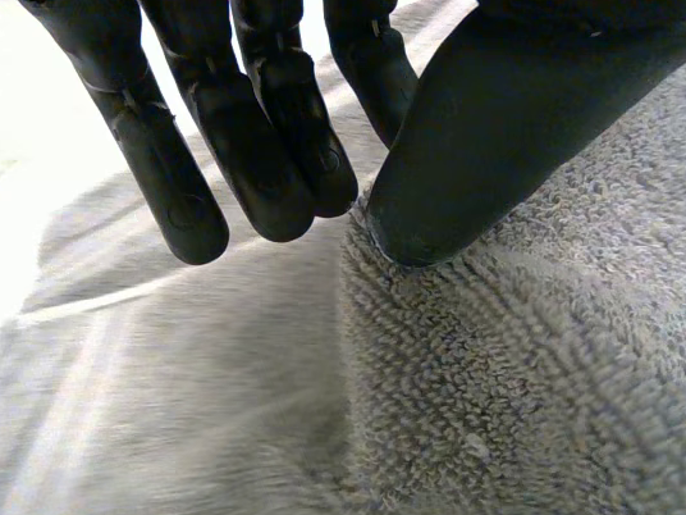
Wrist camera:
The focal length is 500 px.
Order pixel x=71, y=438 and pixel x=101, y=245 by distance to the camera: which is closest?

pixel x=71, y=438

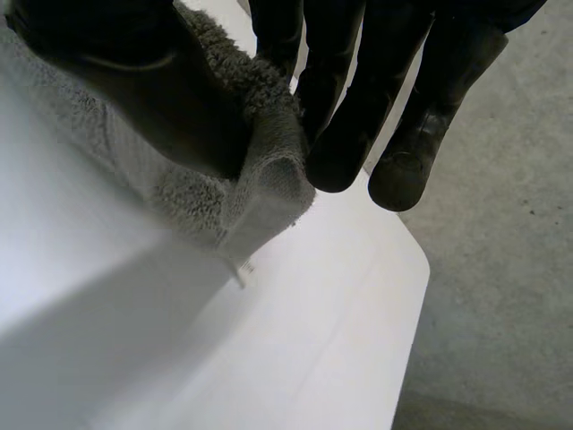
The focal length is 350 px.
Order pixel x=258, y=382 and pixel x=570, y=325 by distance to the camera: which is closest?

pixel x=258, y=382

